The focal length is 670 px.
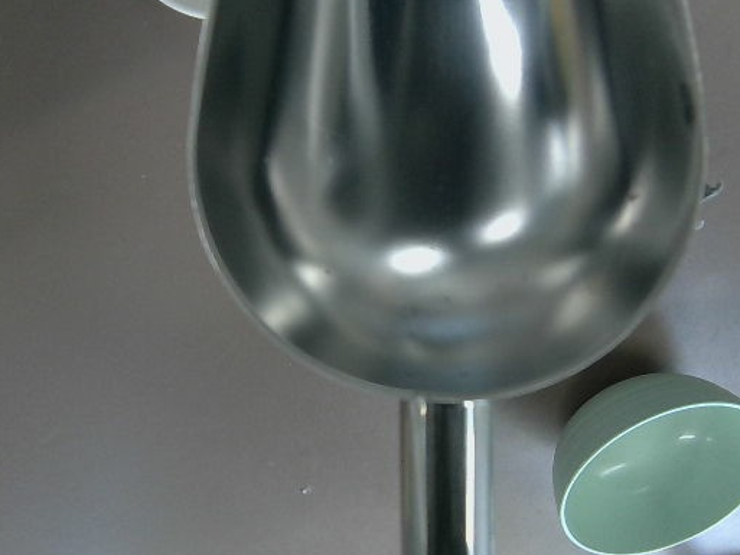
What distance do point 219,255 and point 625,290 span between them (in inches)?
3.36

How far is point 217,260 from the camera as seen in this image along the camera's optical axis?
0.13 meters

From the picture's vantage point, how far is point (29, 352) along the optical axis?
0.34 metres

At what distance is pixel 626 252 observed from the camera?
137mm

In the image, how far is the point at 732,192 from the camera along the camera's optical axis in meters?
0.35

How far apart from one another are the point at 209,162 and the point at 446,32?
0.169 feet

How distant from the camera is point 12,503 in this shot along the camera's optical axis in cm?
39.3

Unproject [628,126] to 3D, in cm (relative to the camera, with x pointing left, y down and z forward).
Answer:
(-5.1, -3.0, 13.0)

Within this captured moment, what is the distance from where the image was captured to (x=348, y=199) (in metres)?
0.12

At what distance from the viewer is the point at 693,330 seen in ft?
1.31

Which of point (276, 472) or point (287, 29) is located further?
point (276, 472)

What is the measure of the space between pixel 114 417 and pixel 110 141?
161 millimetres

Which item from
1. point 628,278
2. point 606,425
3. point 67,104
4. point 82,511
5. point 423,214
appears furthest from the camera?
point 82,511

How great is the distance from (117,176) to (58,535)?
9.76 inches

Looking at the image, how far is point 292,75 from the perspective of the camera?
0.12m

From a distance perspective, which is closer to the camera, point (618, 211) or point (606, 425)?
point (618, 211)

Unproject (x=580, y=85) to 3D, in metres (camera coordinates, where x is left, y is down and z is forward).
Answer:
(-0.039, -0.036, 0.123)

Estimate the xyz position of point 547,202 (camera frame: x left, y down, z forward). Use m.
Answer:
(-0.032, -0.014, 0.121)

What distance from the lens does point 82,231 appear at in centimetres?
30.8

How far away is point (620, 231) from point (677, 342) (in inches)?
12.15

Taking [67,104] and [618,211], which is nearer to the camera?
[618,211]

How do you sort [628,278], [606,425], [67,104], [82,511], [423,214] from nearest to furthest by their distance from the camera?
[423,214] → [628,278] → [67,104] → [606,425] → [82,511]

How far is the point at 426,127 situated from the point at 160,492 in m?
0.36
